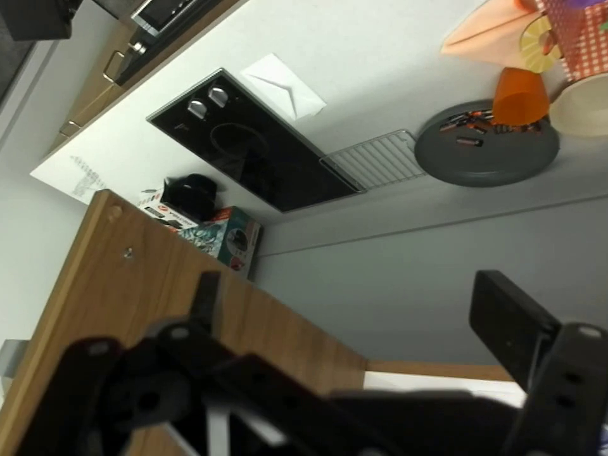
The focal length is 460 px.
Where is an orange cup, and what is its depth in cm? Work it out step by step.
Location: (520, 99)
Edge pixels: (495, 94), (549, 101)
Span in pixels = sqrt((549 - 495)^2 + (101 - 94)^2) = 54 px
Real span: about 8.2 cm
Depth = focal length * real span / span in pixels = 460 * 8.2 / 54 = 69.9 cm
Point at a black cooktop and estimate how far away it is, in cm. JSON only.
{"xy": [216, 119], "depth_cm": 107.6}
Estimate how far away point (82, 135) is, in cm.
131.6
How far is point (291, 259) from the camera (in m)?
1.385
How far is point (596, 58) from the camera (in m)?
0.624
